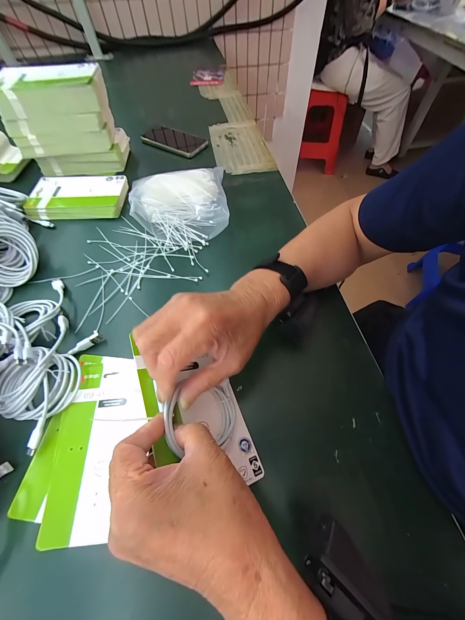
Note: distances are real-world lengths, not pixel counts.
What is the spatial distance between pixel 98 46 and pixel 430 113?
5.876 ft

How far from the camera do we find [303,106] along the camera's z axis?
1.31 m

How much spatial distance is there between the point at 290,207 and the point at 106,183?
1.218ft

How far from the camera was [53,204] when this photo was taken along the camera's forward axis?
47.3 cm

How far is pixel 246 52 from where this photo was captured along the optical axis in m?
1.01

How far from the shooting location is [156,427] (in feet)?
0.64

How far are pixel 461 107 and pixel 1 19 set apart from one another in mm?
2210

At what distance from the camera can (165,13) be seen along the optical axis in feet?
3.04

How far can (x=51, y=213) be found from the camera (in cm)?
47.0

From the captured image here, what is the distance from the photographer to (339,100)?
137.0 centimetres

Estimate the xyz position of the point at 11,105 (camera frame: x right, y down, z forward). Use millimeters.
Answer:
(-370, -340, 441)

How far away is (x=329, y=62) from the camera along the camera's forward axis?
120.6cm

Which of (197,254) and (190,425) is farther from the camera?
(197,254)

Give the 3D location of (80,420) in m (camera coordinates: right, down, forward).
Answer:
(-0.176, 0.131, 0.276)

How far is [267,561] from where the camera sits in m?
0.14

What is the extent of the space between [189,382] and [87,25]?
1269 mm

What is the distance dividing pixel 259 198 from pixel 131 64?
834 mm

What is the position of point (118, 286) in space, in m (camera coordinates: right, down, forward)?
(-0.178, -0.033, 0.388)

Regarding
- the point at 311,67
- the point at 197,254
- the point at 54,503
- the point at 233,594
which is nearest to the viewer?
the point at 233,594

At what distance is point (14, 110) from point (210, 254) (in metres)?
0.41

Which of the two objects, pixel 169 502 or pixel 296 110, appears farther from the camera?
pixel 296 110

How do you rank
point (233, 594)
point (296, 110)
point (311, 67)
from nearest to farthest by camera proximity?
point (233, 594) < point (311, 67) < point (296, 110)
